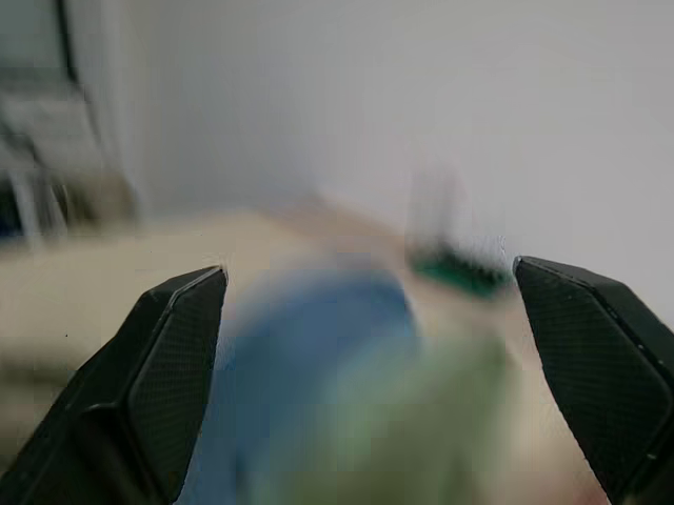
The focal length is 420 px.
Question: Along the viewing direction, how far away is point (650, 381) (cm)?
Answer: About 6.1 centimetres

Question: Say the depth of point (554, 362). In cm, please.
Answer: About 8.5 centimetres

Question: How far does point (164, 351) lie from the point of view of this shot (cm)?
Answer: About 6.6 centimetres

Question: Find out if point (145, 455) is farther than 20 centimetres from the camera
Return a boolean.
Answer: False

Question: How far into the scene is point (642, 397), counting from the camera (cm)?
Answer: About 6.2 centimetres

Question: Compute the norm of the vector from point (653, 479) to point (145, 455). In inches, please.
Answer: About 3.0 inches

